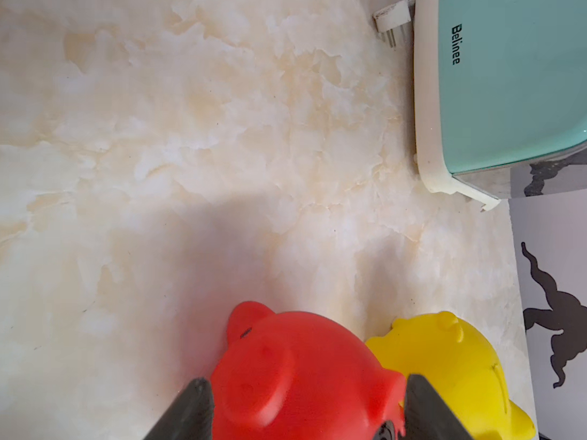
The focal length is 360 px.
To bring the yellow piggy bank to the mint-green toaster, should the robot move it toward the left or the right side of the image? Right
Which direction in the image, down or up, should the yellow piggy bank be moved toward the mint-green toaster? Up
